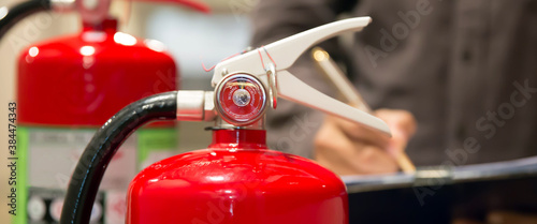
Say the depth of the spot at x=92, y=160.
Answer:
I'd say 59.9 cm.
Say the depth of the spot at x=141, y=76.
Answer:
I'd say 73.2 cm.
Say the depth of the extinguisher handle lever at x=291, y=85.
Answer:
I'd say 61.1 cm.
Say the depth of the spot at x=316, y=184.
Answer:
I'd say 57.7 cm.
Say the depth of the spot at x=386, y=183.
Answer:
I'd say 83.1 cm.
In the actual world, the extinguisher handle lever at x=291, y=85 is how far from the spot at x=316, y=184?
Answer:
That's roughly 7.7 cm.
